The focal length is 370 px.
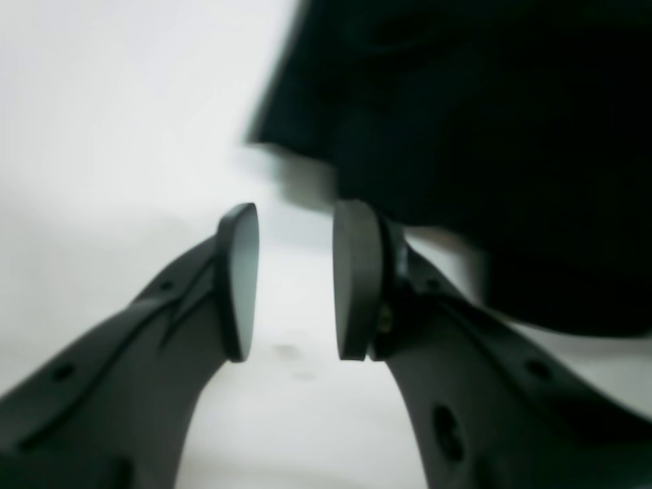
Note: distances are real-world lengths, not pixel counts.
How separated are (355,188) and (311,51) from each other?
68mm

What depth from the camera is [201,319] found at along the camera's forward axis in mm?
84

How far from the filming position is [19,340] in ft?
0.707

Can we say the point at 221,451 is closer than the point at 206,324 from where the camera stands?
No

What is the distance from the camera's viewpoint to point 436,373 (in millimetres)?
78

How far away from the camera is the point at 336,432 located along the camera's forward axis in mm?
196

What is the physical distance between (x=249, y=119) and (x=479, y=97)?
10.9 cm

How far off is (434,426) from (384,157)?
5.05 inches

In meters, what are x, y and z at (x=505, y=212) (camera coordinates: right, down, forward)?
(0.086, -0.015, 0.182)

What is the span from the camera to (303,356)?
0.194 metres

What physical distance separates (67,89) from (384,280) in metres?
0.218

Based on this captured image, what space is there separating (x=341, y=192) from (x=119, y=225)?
125 millimetres

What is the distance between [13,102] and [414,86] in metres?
0.230

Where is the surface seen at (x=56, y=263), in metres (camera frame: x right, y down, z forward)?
(-0.159, 0.011, 0.208)

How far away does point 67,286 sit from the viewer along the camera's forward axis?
208 mm

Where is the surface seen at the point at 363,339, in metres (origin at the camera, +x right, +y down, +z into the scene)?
(0.009, 0.024, 0.092)

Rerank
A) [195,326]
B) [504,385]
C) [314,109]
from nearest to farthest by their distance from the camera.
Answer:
[504,385] → [195,326] → [314,109]

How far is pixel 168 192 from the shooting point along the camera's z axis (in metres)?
0.195

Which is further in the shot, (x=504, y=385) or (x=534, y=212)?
(x=534, y=212)

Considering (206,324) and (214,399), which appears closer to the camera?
(206,324)

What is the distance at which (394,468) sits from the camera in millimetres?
197

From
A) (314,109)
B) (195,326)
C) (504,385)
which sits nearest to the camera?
(504,385)

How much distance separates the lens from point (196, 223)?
195 mm
